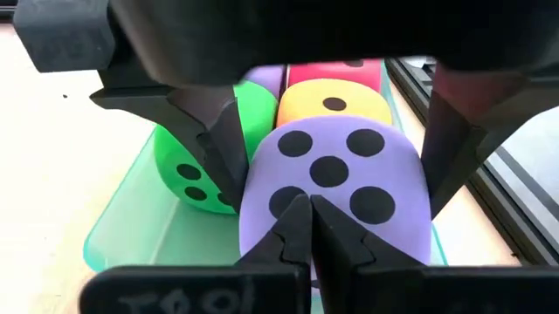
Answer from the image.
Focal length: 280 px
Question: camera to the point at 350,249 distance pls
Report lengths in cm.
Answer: 6.5 cm.

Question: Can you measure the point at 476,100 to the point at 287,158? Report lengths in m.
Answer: 0.068 m.

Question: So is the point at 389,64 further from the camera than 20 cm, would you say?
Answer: Yes.

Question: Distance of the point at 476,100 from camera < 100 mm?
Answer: Yes.

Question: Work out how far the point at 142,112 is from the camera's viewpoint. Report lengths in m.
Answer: 0.091 m.

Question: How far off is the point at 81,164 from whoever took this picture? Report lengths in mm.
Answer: 235 mm.

